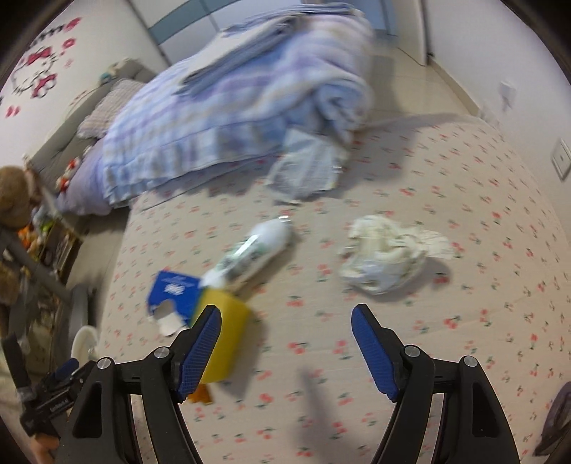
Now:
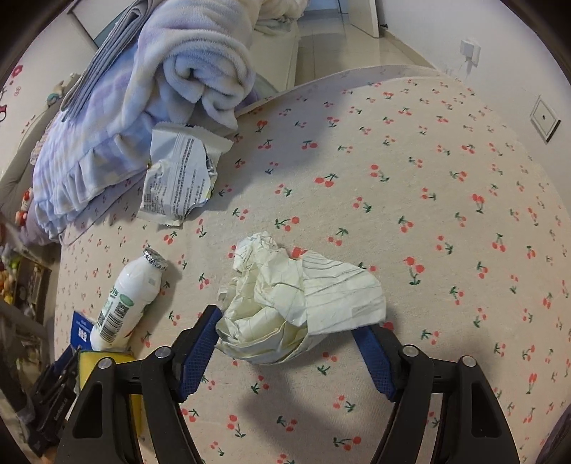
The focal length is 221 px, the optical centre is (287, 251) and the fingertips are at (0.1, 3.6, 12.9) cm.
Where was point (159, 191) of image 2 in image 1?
[290, 175]
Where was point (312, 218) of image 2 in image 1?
[400, 213]
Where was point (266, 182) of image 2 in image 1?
[367, 186]
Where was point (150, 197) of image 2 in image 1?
[277, 178]
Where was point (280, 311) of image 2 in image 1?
[408, 249]
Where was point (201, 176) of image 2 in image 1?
[328, 171]
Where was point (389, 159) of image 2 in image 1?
[444, 183]
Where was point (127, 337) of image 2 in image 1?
[244, 283]
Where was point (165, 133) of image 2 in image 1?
[301, 134]
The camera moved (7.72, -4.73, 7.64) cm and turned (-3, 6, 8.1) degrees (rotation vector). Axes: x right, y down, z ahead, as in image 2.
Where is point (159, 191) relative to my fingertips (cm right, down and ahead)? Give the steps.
In image 1: (290, 175)
Lens distortion: too large to triangulate
Depth ≈ 17.0 cm
Right of the camera ≈ -11.6 cm
Down from the camera ≈ -5.4 cm
Offset = (right, down, depth) - fingertips = (-11.6, -5.4, 17.0) - (0.1, 3.6, 12.9) = (-11.7, -9.0, 4.1) cm
Between the fingers? no
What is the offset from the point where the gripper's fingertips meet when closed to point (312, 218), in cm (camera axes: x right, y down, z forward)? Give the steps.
In image 1: (400, 213)
Lens distortion: too large to triangulate
Depth ≈ 15.5 cm
Right of the camera = (x - centre x) × depth / focal length = (312 - 287) × 15.5 / 221 = 1.8 cm
Down from the camera = (y - centre y) × depth / focal length = (218 - 251) × 15.5 / 221 = -2.3 cm
Offset = (right, down, depth) - fingertips = (1.8, -2.3, 15.5) - (0.1, 3.6, 12.9) = (1.7, -5.9, 2.6) cm
Between the fingers? no
